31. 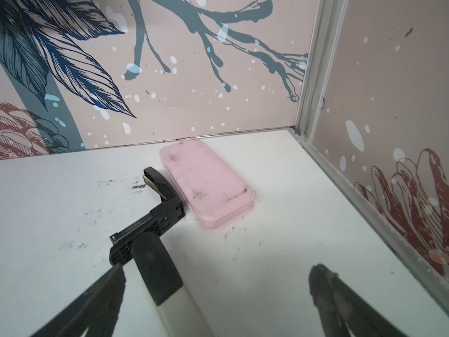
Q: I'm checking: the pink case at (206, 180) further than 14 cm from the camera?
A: Yes
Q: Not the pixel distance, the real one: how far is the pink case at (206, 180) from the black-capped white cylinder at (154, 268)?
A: 14.6 cm
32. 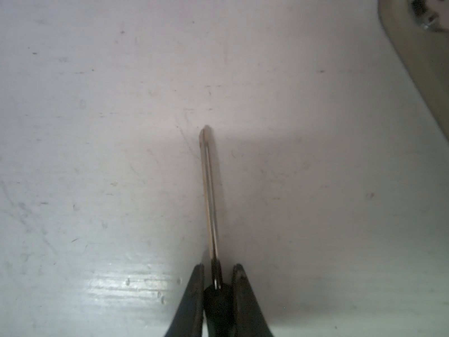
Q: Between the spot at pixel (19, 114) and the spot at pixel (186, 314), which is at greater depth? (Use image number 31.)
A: The spot at pixel (19, 114)
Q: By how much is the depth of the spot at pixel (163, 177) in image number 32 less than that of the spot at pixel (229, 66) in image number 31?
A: 32.7 cm
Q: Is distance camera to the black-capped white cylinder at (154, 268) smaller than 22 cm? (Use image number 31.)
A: Yes
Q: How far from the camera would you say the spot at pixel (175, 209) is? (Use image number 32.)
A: 9.6 cm
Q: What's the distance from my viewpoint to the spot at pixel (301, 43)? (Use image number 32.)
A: 9.5 cm
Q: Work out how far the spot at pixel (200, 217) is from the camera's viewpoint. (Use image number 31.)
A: 24.5 cm
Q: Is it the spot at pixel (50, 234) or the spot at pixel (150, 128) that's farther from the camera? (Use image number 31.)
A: The spot at pixel (150, 128)
